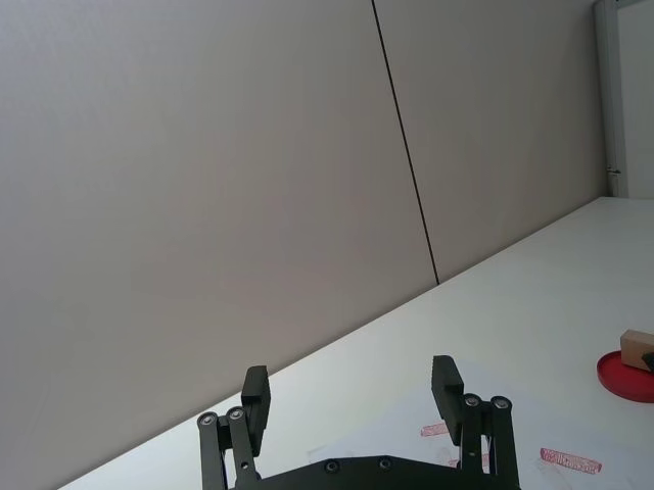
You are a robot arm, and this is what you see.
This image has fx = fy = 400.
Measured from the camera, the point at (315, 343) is 22 inches away.
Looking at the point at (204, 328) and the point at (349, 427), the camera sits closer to the point at (349, 427).
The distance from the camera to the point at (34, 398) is 17 inches.
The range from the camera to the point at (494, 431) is 6 inches.
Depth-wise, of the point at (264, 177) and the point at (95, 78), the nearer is the point at (95, 78).
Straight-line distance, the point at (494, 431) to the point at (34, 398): 19 inches.
